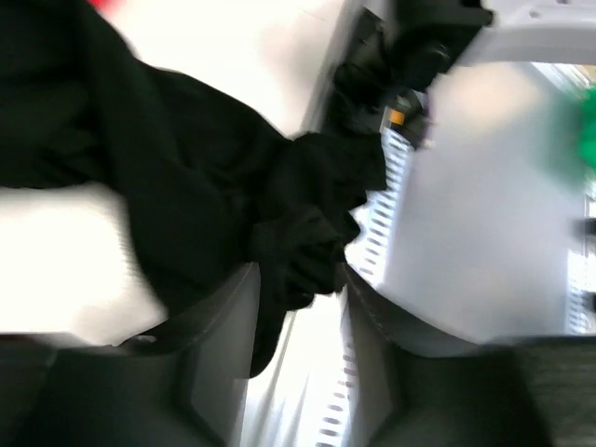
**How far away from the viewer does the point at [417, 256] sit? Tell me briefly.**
From the viewpoint of this photo, the point at [417, 256] is 40.2 cm away.

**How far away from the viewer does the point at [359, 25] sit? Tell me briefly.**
From the viewpoint of this photo, the point at [359, 25] is 42.1 cm away.

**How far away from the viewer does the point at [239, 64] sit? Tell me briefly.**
From the viewpoint of this photo, the point at [239, 64] is 34.7 cm away.

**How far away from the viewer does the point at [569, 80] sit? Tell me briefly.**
From the viewpoint of this photo, the point at [569, 80] is 63.0 cm away.

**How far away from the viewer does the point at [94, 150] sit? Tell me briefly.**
From the viewpoint of this photo, the point at [94, 150] is 23.8 cm away.

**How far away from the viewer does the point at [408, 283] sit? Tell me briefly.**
From the viewpoint of this photo, the point at [408, 283] is 38.9 cm away.

